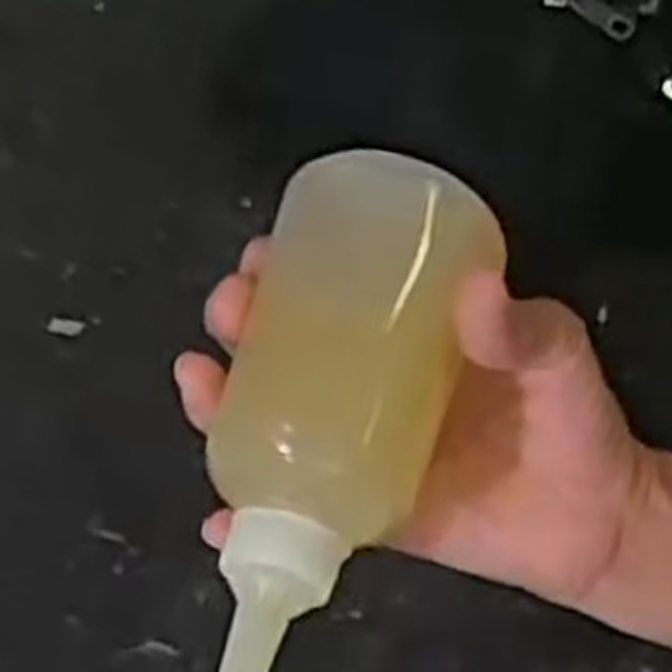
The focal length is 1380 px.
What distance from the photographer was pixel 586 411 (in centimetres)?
39.4

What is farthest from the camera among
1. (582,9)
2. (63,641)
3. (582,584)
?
(582,9)

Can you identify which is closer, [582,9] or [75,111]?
[582,9]

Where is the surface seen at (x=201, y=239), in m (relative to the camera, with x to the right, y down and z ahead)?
(-0.063, -0.045, 0.671)

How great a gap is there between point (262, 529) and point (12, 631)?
0.212 m

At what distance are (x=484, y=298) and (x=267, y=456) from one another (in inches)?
2.68

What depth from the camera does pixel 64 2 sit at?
0.882 m

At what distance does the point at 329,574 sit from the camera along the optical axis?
33.4 centimetres

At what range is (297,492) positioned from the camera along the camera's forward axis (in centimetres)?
33.7

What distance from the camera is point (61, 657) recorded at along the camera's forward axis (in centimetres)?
50.1

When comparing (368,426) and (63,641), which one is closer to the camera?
(368,426)

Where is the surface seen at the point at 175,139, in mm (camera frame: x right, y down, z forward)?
(-77, -95, 688)

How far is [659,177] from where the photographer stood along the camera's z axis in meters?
0.730

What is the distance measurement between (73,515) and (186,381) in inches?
8.22

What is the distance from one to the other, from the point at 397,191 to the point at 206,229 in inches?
12.57

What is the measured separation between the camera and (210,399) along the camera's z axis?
0.354 m

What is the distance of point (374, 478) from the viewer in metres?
0.342

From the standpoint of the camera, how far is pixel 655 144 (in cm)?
70.5

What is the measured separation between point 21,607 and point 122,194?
0.237 meters

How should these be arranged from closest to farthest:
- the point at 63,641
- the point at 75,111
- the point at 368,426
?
the point at 368,426 → the point at 63,641 → the point at 75,111

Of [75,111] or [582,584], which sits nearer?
[582,584]

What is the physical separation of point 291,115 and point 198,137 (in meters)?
0.047

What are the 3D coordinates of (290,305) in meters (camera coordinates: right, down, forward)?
(-0.011, -0.007, 0.352)
